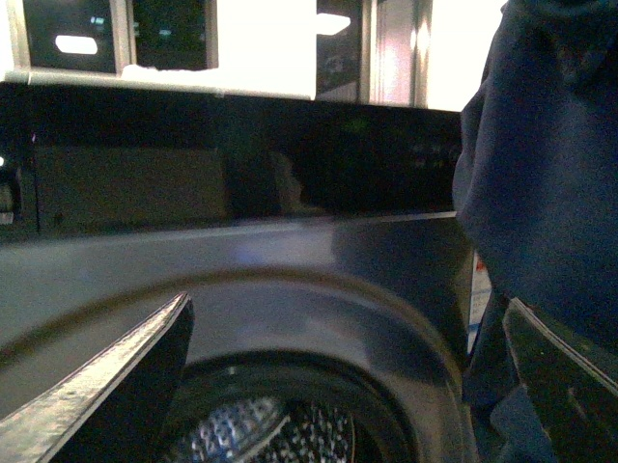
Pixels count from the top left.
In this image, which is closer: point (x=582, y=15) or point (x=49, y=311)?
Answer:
Point (x=582, y=15) is in front.
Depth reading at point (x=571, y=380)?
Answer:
Maybe 0.077m.
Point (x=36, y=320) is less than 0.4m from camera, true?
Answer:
yep
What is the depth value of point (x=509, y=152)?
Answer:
Its depth is about 0.194m.
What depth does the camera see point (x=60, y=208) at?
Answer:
I'd estimate 0.195m.
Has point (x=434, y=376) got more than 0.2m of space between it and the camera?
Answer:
yep
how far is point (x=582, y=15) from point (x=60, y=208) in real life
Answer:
~0.250m
